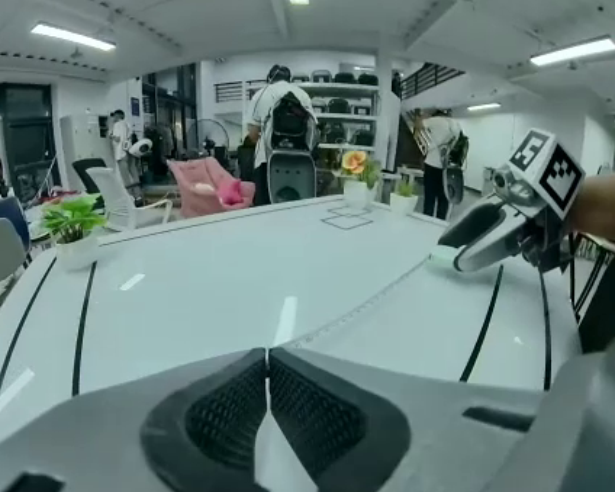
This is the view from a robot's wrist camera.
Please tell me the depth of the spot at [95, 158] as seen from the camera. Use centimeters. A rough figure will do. 130
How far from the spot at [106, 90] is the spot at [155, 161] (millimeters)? 2182
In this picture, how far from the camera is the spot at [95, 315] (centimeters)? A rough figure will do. 15
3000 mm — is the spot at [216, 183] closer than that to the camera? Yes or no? yes
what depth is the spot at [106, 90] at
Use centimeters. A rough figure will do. 286
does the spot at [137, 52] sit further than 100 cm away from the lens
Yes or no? yes
